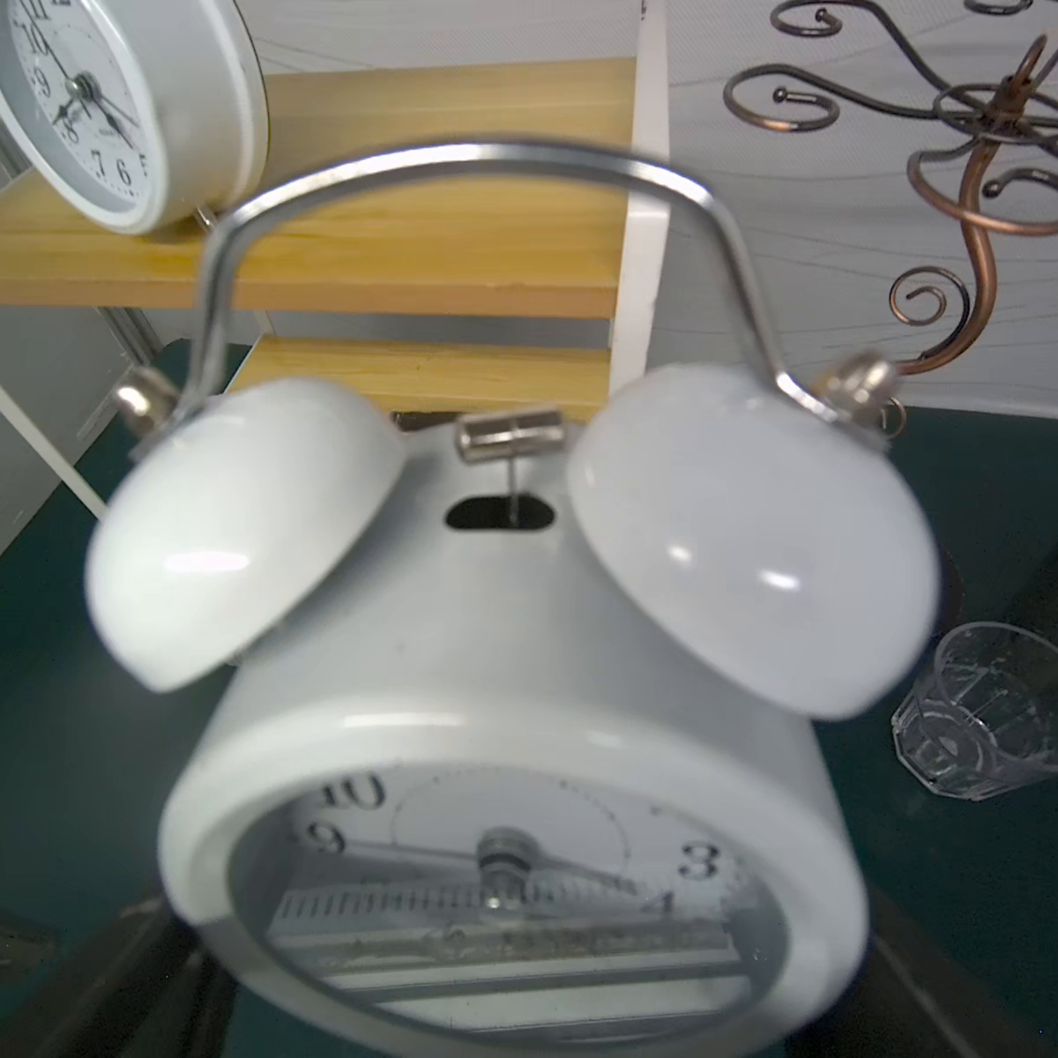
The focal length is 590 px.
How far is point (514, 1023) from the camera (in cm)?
8.1
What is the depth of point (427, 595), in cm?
6.7
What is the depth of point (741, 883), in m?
0.07
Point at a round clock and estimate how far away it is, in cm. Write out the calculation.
Pixel: (122, 85)
Edges: (3, 116), (266, 116)
Span in the image = 266 - 3 = 263 px
True span: about 8.9 cm
Depth = focal length * true span / span in the image = 590 * 8.9 / 263 = 20.0 cm
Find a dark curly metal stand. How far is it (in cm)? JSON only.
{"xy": [987, 119], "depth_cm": 26.7}
